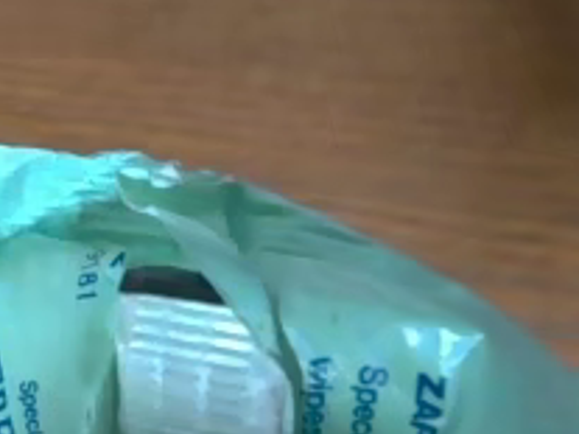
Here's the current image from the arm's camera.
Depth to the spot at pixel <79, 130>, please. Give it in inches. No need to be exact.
13 inches.
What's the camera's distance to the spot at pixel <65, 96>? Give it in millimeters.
322 millimeters.
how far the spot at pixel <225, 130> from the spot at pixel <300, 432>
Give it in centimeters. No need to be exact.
25 centimeters.
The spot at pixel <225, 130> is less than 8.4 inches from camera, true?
No.
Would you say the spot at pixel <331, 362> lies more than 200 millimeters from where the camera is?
No.
